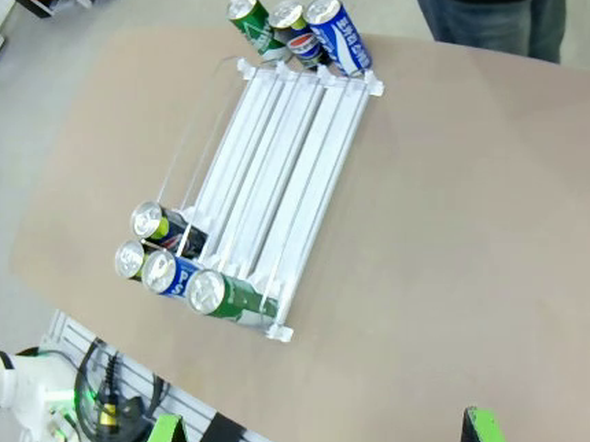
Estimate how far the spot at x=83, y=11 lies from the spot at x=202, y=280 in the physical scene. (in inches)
122.1 inches
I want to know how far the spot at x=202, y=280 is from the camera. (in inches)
21.5 inches
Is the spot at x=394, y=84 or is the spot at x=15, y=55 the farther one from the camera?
The spot at x=15, y=55
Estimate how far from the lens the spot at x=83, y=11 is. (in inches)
115.7 inches
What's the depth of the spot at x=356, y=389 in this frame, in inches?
22.7 inches
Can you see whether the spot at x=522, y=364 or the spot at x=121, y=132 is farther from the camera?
The spot at x=121, y=132
